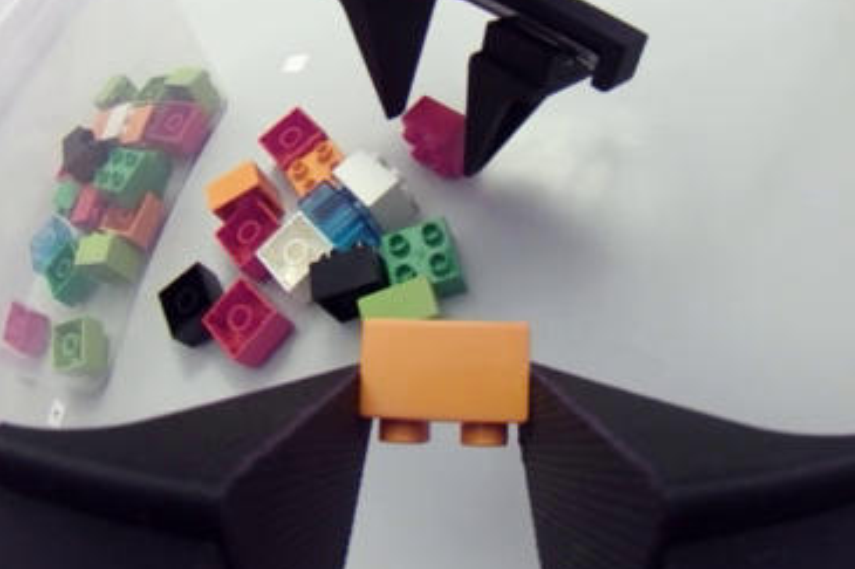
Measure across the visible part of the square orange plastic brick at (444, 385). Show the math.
Real span ≈ 1.9 cm
Edges: (443, 421), (447, 322)
Apparent span = √((447 - 443)² + (421 - 322)²) = 99 px
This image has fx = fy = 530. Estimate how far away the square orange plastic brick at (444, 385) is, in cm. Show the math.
Distance from the camera = focal length · real span / apparent span = 530 · 1.9 / 99 = 10.2 cm
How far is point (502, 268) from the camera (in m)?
0.25
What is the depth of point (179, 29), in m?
0.29
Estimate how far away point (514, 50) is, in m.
0.18
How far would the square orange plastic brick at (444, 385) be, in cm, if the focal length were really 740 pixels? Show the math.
Distance from the camera = focal length · real span / apparent span = 740 · 1.9 / 99 = 14.2 cm
